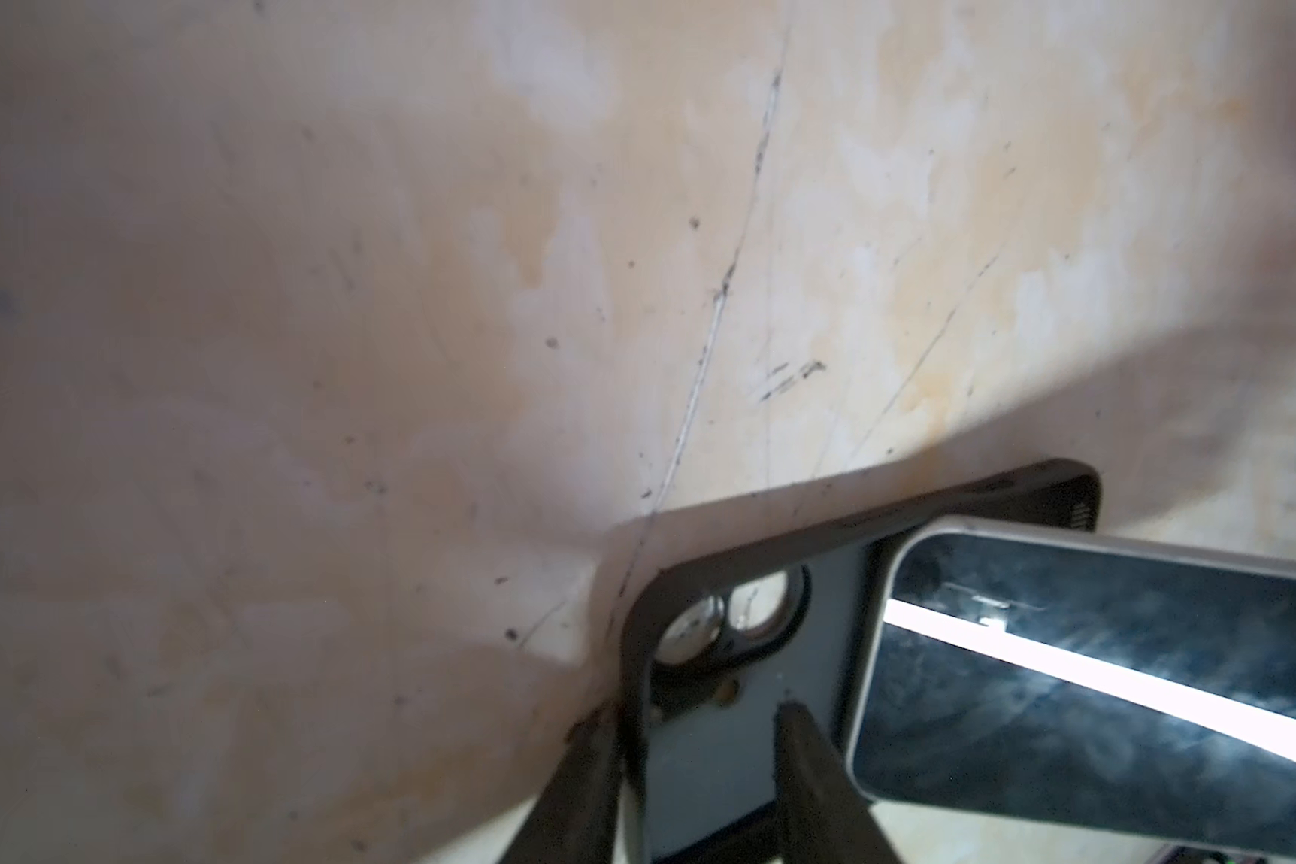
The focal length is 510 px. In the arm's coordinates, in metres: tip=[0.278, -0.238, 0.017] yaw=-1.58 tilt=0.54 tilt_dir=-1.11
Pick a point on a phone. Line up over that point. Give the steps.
Phone: at (1109, 684)
Spot straight below the gripper: (672, 713)
Offset right in the picture ~ 0.092 m
Offset up in the picture ~ -0.004 m
Picture right, in the arm's axes = (cos(yaw), sin(yaw)) = (cos(-1.58), sin(-1.58)) = (-0.009, -1.000)
Picture up, in the arm's axes = (-sin(yaw), cos(yaw)) = (1.000, -0.009)
Move = offset right * picture right + offset up * picture up = 0.092 * (-0.009, -1.000) + (-0.004) * (1.000, -0.009) = (-0.005, -0.092) m
New position = tip + move = (0.278, -0.238) + (-0.005, -0.092) = (0.273, -0.330) m
Length of the move = sqrt((-0.005)**2 + (-0.092)**2) = 0.092 m
Already lined up (within 0.02 m)? 0.092 >= 0.02, so no
